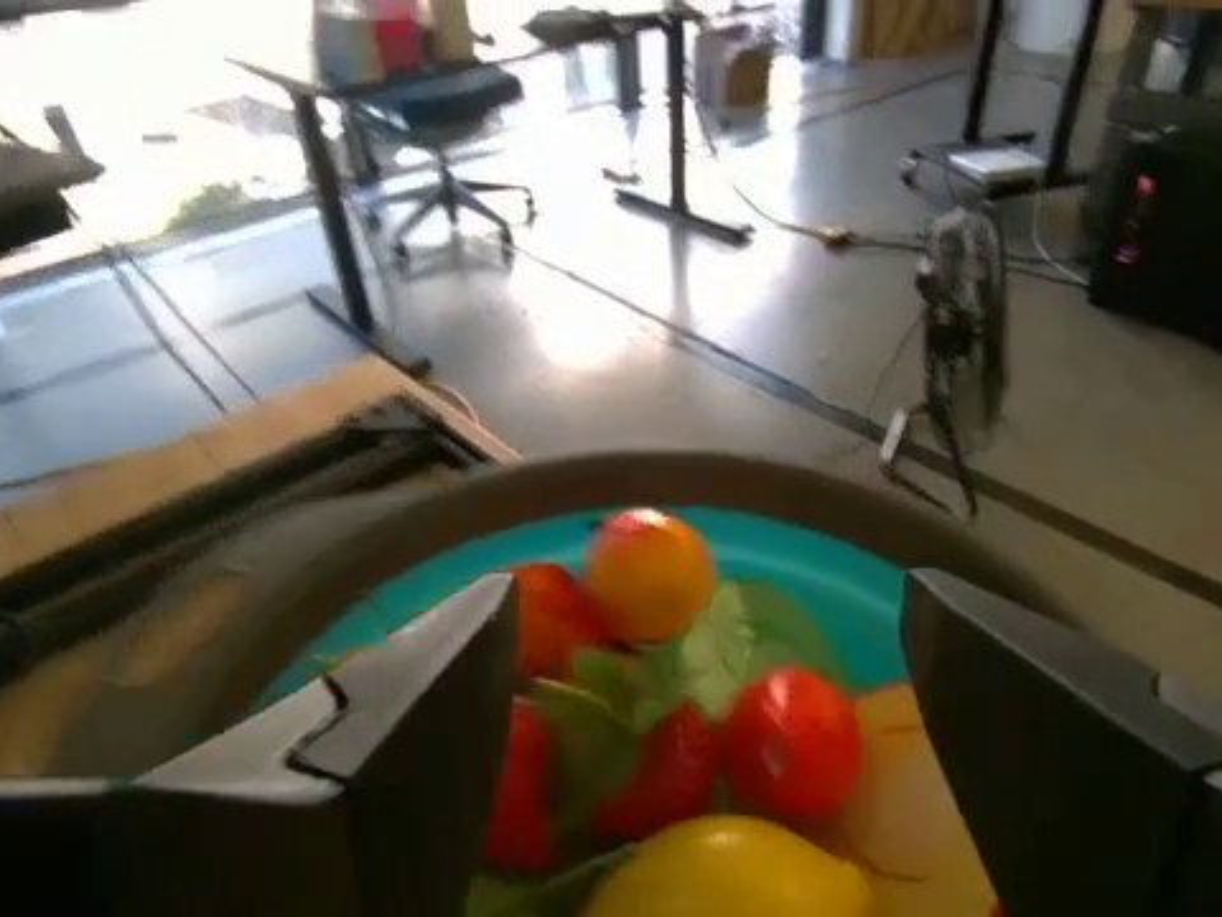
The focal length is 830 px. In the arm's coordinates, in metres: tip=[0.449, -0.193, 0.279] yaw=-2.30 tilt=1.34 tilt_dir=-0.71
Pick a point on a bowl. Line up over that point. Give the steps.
Bowl: at (670, 673)
Spot straight below the gripper: (740, 856)
Error right in the image ~ -0.011 m
Error up in the image ~ 0.038 m
Image right, in the arm's axes = (cos(yaw), sin(yaw)) = (cos(-2.30), sin(-2.30)) = (-0.666, -0.746)
Image up, in the arm's axes = (-sin(yaw), cos(yaw)) = (0.746, -0.666)
Move = error right * image right + error up * image up = -0.011 * (-0.666, -0.746) + 0.038 * (0.746, -0.666) = (0.036, -0.017) m
Goal = tip + move = (0.449, -0.193) + (0.036, -0.017) = (0.485, -0.210) m
Distance to move = sqrt(0.036**2 + (-0.017)**2) = 0.040 m
Lined up already (within 0.02 m)? 0.040 >= 0.02, so no
